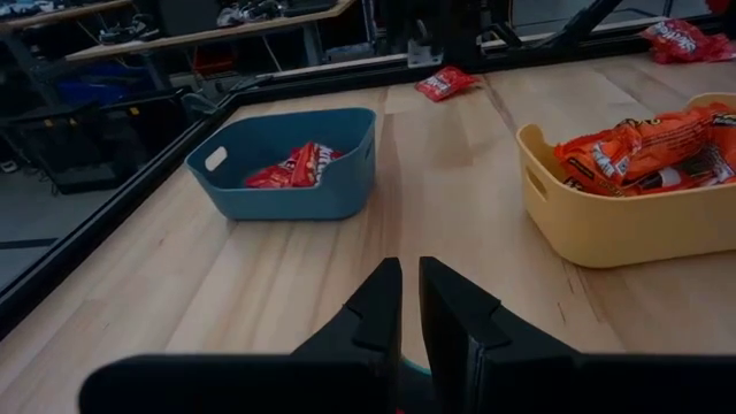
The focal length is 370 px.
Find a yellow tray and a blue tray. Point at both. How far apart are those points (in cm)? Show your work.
Yellow tray: pixel (606, 231), depth: about 19.6 cm
Blue tray: pixel (254, 143), depth: about 37.7 cm
Gap across the image: about 25.5 cm
Depth gap = 37.7 - 19.6 = 18.1 cm
Distance = sqrt(gap across the image^2 + depth gap^2) = sqrt(25.5^2 + 18.1^2) = 31.3 cm
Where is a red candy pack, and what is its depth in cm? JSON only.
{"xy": [451, 79], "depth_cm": 49.9}
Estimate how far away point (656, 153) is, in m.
0.199
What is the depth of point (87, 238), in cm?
33.0
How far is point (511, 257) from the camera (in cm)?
24.3
